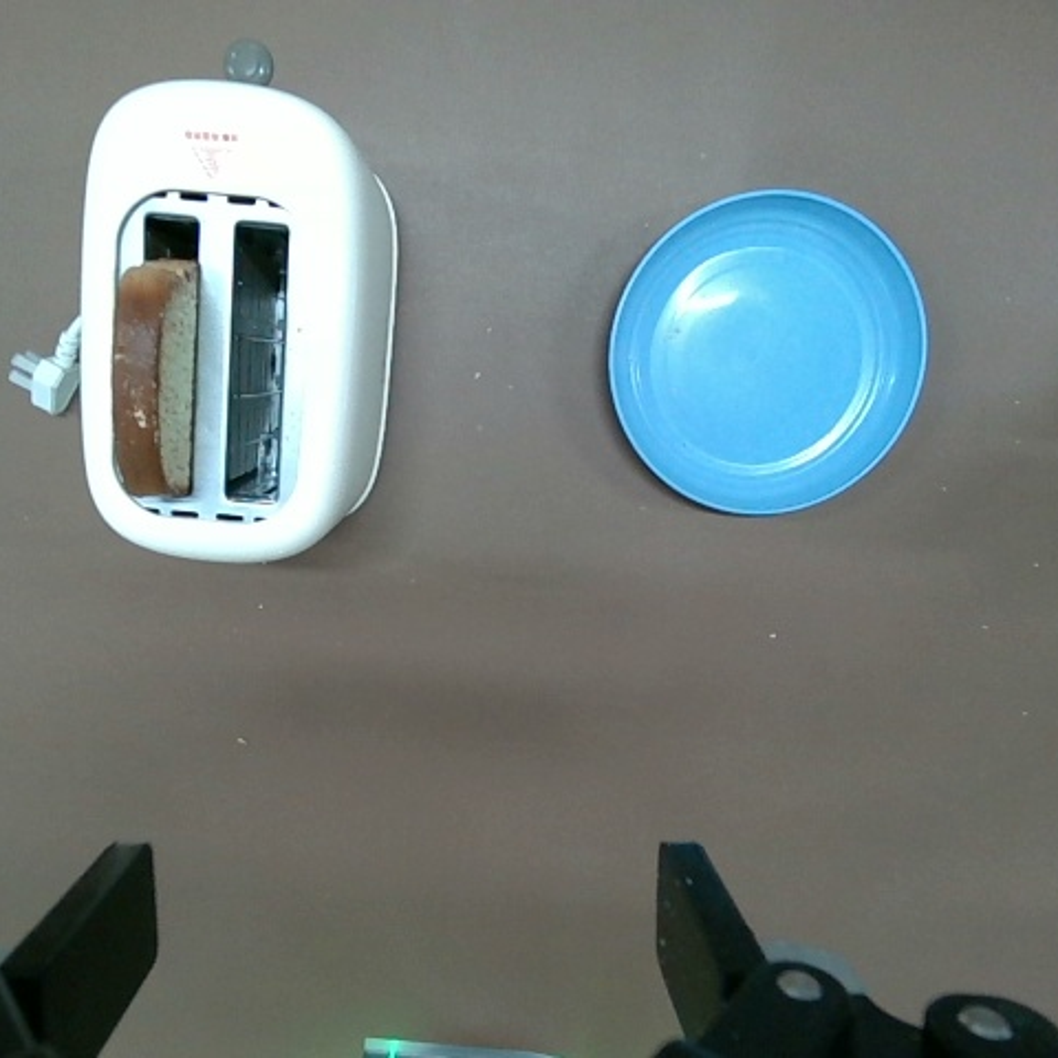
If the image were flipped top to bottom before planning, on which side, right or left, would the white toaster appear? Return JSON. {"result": "left"}
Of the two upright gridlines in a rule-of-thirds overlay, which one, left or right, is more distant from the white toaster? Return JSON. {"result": "right"}
